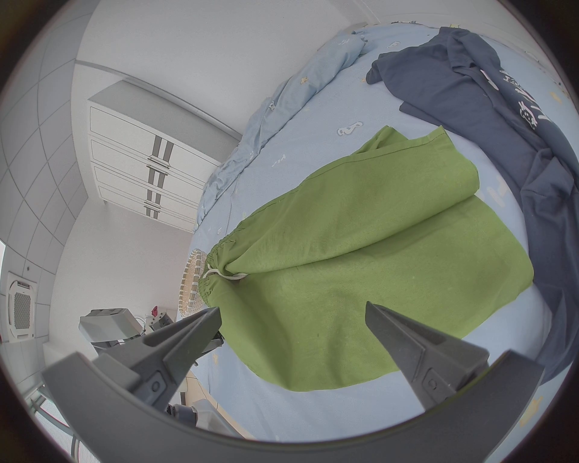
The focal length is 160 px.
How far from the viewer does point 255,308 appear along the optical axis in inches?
9.99

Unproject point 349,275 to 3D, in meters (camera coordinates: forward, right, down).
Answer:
(0.169, 0.069, 0.050)

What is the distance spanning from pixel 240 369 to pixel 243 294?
0.17 m

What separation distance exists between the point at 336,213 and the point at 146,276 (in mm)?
3090

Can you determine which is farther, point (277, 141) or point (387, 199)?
point (277, 141)

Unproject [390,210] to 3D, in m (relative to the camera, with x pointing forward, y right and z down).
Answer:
(0.148, 0.108, -0.023)

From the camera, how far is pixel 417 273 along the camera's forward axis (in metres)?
0.12

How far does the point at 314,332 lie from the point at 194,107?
1965 mm

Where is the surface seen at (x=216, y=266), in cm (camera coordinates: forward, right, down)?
(34.4, -17.1, 8.2)

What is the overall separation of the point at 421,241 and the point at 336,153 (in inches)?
8.52

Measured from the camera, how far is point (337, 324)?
0.515ft

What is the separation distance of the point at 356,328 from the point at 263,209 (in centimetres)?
30.7

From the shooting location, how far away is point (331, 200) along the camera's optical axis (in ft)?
0.70

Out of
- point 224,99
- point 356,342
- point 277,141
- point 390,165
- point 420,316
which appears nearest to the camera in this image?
point 420,316

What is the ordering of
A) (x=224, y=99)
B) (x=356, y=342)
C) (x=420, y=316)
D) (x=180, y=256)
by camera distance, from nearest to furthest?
(x=420, y=316), (x=356, y=342), (x=224, y=99), (x=180, y=256)

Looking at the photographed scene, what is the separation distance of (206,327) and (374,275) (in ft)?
0.51

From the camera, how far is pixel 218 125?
1383 millimetres

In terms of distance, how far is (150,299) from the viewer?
2032 millimetres

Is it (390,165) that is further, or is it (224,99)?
(224,99)

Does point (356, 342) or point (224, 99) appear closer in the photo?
point (356, 342)

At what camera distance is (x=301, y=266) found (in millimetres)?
217

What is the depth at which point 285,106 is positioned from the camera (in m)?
0.50

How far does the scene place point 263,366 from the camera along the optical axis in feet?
0.56
